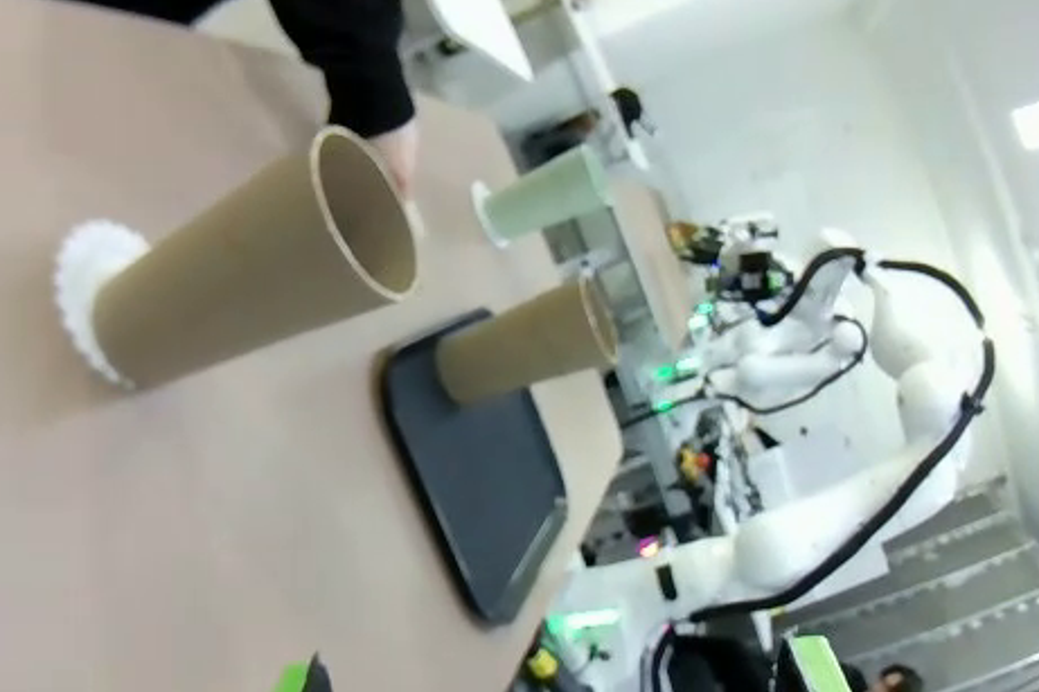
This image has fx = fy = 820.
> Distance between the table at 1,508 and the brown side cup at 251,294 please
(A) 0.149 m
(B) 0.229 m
(A)
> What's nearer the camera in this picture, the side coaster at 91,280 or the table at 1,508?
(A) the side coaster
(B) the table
(B)
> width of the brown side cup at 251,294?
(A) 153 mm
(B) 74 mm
(B)
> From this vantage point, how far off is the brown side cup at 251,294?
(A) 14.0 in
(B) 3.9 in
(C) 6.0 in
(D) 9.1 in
(A)
